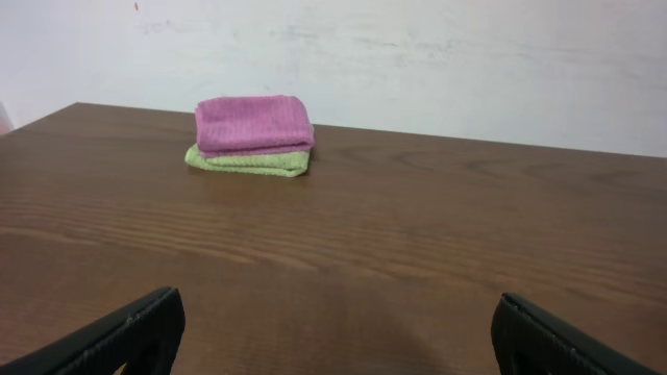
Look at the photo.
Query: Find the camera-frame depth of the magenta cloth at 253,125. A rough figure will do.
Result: It's roughly 47 cm from the lens.
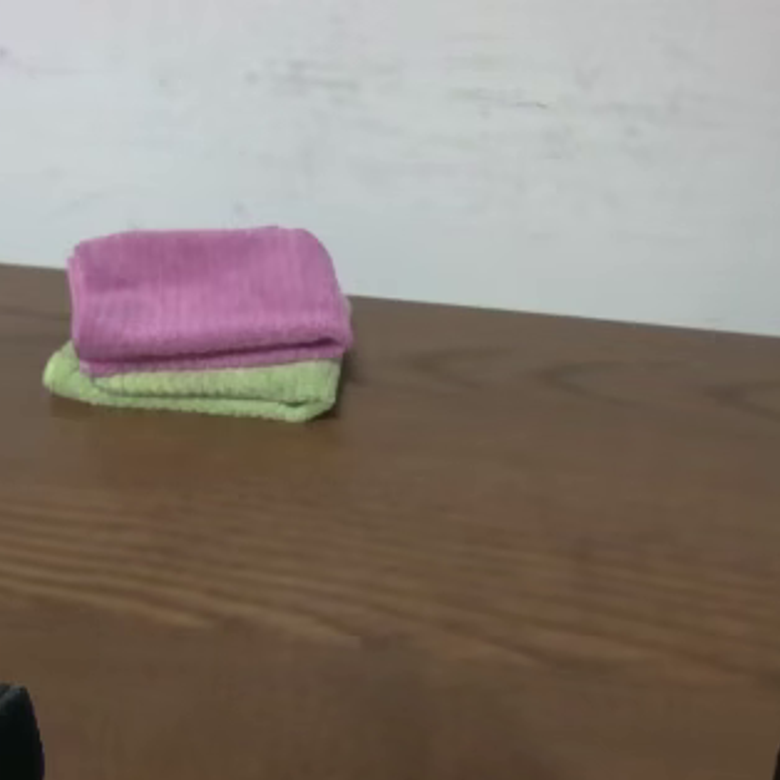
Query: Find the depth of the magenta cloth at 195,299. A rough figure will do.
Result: It's roughly 47 cm from the lens.
